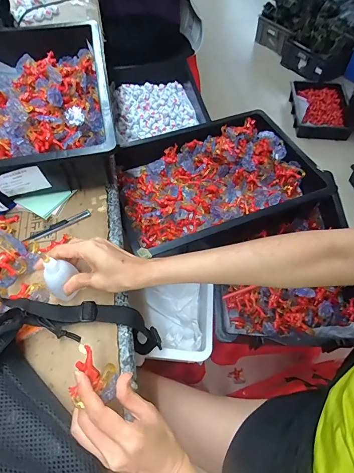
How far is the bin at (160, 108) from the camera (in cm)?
106.6
